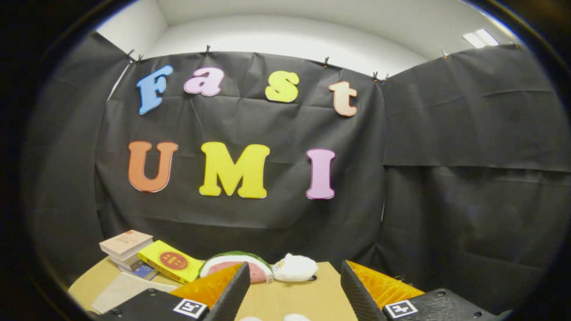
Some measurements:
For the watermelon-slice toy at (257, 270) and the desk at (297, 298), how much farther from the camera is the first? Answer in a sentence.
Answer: In this image, the watermelon-slice toy at (257, 270) is behind the desk at (297, 298) by roughly 11.1 cm.
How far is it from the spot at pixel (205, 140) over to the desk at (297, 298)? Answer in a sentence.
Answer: Taking depth into account, the spot at pixel (205, 140) and the desk at (297, 298) are 97.4 cm apart.
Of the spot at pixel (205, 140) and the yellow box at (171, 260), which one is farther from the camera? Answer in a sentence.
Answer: Of the yellow box at (171, 260) and the spot at pixel (205, 140), the one sitting further away is the spot at pixel (205, 140).
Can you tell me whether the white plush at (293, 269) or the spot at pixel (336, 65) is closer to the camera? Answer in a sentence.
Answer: Of the spot at pixel (336, 65) and the white plush at (293, 269), the one nearer the lens is the white plush at (293, 269).
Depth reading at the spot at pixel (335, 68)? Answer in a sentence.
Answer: Along the camera's viewing axis, the spot at pixel (335, 68) is 123.3 cm out.
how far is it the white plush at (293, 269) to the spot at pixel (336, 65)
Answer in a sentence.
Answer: The distance separating the white plush at (293, 269) and the spot at pixel (336, 65) is roughly 151.5 cm.
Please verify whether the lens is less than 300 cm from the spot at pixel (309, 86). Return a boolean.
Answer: True
